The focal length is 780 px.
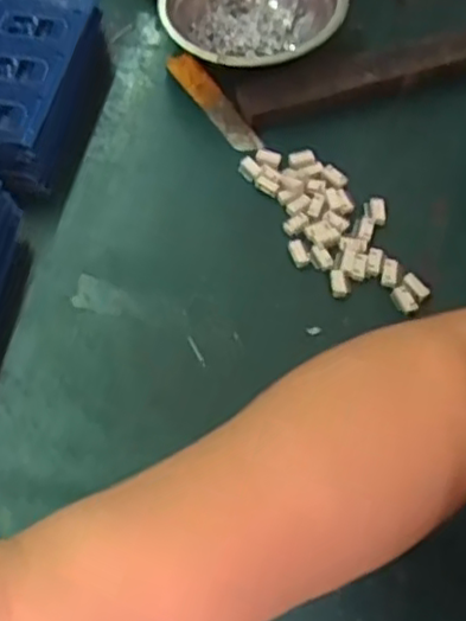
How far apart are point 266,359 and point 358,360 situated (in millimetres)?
152

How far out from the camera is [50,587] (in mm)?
194

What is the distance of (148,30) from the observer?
0.59m

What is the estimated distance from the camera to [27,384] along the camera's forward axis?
0.43 meters

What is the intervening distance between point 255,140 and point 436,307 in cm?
16.3

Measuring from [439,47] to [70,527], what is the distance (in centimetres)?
45.8

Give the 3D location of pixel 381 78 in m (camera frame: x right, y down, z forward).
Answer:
(0.100, -0.158, 0.534)

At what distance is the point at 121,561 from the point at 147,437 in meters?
0.21

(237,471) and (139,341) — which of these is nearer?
(237,471)

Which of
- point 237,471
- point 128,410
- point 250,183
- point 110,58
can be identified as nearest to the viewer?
point 237,471

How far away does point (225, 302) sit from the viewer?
1.517ft

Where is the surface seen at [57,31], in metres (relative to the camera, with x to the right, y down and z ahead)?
(-0.120, -0.191, 0.511)

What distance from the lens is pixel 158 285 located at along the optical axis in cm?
47.0

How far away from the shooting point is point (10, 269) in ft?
1.51

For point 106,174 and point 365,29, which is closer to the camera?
point 106,174

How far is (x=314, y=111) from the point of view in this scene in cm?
51.8

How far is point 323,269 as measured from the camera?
476 millimetres

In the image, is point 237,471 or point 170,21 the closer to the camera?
point 237,471

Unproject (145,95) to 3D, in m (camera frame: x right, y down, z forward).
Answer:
(-0.064, -0.156, 0.551)

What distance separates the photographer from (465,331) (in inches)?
12.96

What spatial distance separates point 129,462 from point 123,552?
0.20 metres

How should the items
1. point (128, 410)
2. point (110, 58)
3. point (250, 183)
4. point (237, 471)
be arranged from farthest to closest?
point (110, 58)
point (250, 183)
point (128, 410)
point (237, 471)

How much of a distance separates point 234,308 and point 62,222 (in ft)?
0.42
